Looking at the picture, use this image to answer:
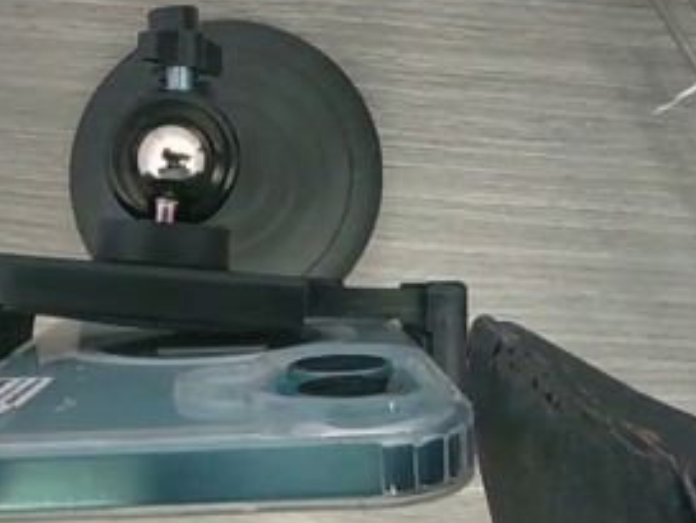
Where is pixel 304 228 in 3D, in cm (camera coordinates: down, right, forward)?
(-1.2, -1.6, 35.3)

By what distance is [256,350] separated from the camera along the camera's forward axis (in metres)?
0.164

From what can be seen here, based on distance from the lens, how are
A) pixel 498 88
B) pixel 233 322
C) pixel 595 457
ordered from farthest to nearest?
pixel 498 88 → pixel 233 322 → pixel 595 457

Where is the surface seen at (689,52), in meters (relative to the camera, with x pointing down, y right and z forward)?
(-0.075, 0.120, 0.370)

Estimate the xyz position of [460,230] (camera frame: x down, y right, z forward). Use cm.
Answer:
(-1.1, 4.0, 37.0)

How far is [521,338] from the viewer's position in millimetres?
137

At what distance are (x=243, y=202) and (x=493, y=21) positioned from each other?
11.3 centimetres

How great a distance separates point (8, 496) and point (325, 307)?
0.076 metres

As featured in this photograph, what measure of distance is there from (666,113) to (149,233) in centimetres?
25.0

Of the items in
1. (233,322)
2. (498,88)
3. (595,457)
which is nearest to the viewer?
(595,457)

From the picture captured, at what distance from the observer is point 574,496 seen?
0.370 feet

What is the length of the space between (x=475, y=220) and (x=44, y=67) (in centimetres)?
16.8

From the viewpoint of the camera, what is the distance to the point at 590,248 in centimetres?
37.3

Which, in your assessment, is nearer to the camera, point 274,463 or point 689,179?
point 274,463

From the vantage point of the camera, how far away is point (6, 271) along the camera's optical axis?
17.1cm

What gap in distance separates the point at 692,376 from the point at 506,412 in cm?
26.1

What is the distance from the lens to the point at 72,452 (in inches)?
4.59

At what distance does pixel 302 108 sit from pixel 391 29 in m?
0.047

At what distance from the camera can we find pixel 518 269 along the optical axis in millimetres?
372

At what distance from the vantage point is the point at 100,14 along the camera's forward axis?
1.179ft

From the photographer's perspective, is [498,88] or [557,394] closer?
[557,394]

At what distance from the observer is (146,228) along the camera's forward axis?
0.588 ft

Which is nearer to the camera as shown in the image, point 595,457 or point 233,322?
point 595,457
